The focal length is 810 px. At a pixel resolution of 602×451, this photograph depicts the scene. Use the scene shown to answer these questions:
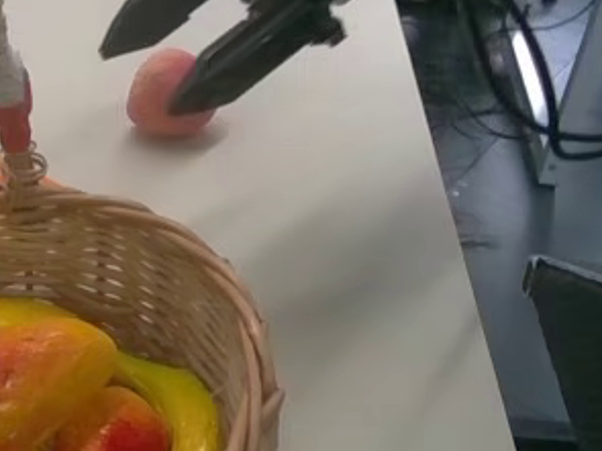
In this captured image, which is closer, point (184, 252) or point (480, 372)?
point (184, 252)

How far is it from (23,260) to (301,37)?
157 millimetres

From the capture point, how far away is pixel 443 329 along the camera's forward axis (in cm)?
44.1

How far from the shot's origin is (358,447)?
37.9 cm

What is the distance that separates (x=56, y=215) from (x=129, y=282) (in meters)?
0.043

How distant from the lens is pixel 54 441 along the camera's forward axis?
0.928 ft

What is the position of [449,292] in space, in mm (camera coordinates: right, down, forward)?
(79, 37, 464)

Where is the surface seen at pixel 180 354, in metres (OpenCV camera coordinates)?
(-0.051, 0.054, 0.339)

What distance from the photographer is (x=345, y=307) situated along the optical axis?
44.6 cm

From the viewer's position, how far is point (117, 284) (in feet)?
1.122

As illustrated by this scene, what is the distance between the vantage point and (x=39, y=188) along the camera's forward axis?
0.315 metres

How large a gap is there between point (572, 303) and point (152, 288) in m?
0.253

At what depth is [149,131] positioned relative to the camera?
551mm

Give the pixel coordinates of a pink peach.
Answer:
(166, 92)

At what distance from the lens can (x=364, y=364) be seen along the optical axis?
1.370 feet

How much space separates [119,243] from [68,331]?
64mm
